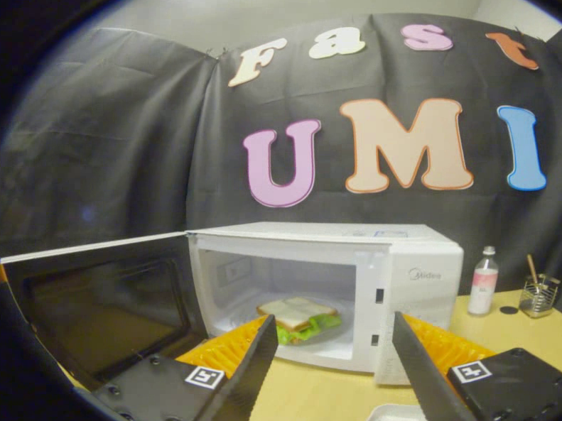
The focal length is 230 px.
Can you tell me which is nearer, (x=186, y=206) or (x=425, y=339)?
(x=425, y=339)

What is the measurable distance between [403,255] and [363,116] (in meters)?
0.53

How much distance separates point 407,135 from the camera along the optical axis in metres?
0.51

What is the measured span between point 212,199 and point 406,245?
750mm

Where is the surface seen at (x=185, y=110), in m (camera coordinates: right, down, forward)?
(-0.448, -0.493, 0.851)

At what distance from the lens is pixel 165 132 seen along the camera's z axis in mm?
796

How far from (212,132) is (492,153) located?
0.98m

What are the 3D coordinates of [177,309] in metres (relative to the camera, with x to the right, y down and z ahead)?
(-0.168, 0.164, 0.293)

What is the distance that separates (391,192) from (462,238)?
240 millimetres

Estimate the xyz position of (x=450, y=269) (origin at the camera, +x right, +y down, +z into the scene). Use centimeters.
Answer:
(16.0, 6.4, 16.7)

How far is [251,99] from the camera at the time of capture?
0.78 metres

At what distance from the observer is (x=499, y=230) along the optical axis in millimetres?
390

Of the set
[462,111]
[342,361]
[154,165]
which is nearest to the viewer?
[342,361]

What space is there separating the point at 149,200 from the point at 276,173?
1.650 feet

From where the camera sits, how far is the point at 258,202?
736 millimetres

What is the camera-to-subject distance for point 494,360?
3.9 cm

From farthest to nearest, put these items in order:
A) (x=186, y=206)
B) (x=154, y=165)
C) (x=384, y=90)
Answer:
(x=186, y=206) → (x=154, y=165) → (x=384, y=90)

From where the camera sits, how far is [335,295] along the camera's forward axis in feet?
1.66

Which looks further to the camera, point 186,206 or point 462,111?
point 186,206

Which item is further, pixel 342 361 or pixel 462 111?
pixel 462 111

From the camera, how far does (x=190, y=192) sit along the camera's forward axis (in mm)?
907

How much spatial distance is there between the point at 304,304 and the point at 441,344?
35.0cm

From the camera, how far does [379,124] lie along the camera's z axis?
547 mm
